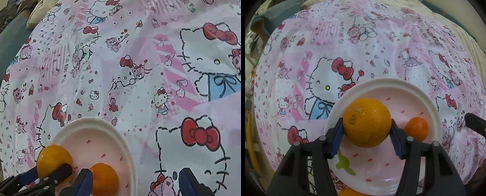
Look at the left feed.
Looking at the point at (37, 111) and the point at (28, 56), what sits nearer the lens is the point at (37, 111).
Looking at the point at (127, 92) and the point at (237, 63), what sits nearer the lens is the point at (237, 63).
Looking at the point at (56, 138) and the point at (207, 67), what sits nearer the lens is the point at (207, 67).
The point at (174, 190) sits 14.4 centimeters from the camera.
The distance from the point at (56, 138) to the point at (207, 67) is 26.0 centimeters.
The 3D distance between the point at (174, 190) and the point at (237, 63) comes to 17.1 centimeters.
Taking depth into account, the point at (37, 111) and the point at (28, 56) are 20.6 centimeters apart.
